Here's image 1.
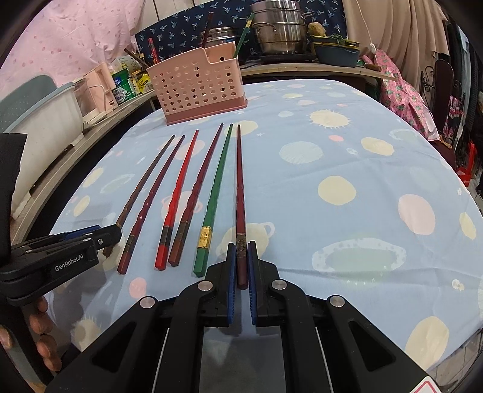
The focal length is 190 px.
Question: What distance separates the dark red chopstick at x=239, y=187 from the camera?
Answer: ~173 millimetres

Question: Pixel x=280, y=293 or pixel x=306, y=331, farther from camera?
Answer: pixel x=280, y=293

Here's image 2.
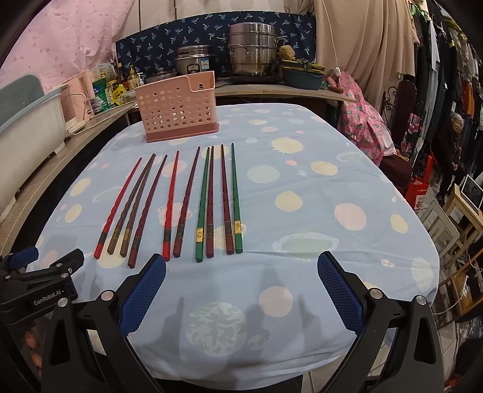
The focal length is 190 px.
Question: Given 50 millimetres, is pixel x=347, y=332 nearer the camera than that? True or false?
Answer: false

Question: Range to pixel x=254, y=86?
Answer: ~775 millimetres

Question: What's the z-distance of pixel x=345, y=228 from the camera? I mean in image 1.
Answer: ~123 millimetres

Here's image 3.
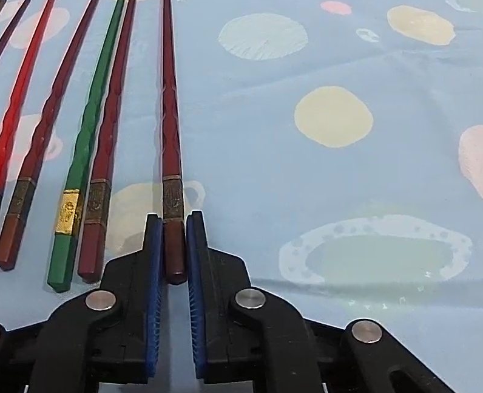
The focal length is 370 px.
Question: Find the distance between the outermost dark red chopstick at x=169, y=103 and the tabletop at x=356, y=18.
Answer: ~128 millimetres

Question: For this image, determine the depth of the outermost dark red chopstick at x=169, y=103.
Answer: ~164 millimetres

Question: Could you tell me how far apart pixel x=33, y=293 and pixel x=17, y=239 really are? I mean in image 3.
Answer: ~24 millimetres

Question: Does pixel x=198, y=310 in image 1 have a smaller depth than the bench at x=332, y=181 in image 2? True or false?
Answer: true

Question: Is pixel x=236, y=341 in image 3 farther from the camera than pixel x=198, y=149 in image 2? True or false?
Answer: false

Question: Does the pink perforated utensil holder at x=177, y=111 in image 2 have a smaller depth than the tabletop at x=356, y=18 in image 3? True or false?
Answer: false

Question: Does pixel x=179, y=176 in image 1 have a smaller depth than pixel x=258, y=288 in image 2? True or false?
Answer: false

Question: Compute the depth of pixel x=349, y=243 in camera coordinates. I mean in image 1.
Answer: ~114 millimetres

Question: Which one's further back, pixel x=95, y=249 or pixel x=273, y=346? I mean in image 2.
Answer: pixel x=95, y=249

